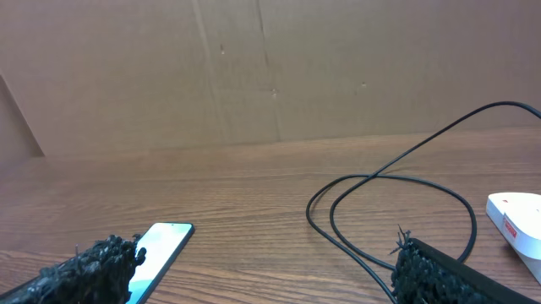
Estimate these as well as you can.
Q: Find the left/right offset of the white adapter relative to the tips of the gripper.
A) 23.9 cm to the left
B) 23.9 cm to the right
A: B
